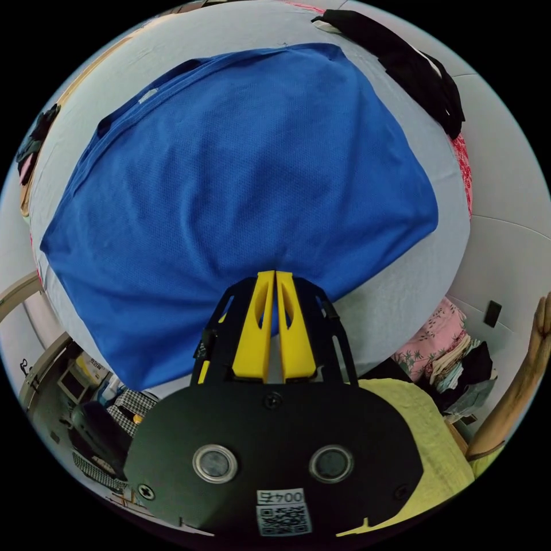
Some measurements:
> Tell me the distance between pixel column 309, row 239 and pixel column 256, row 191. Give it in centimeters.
9.3
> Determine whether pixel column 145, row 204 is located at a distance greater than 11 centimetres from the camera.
yep
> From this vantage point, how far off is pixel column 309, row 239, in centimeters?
21.1
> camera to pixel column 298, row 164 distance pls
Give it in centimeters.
17.4
